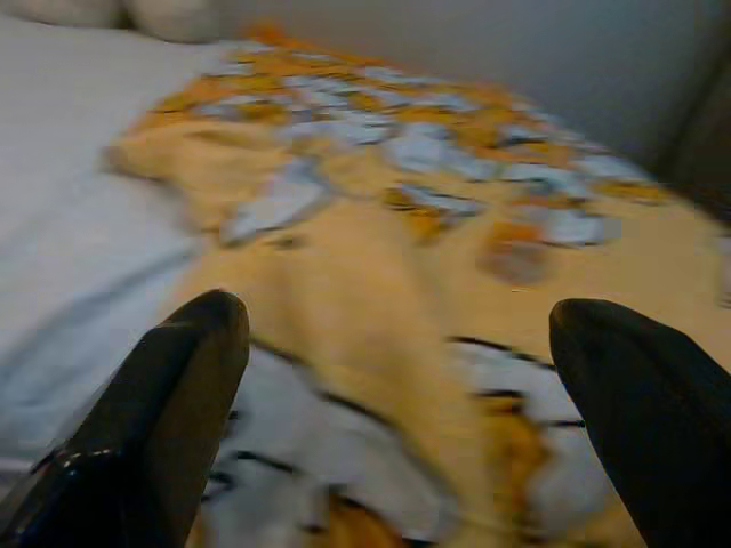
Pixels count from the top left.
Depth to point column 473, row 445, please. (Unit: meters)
About 0.302 m.
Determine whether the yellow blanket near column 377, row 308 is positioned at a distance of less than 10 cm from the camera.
No.
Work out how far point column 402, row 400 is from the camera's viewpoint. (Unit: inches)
About 12.1 in.
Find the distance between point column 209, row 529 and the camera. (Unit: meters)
About 0.327 m.
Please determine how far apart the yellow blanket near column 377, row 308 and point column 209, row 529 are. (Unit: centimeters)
About 19.9 cm.
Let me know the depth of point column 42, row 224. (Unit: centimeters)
About 40.9 cm.
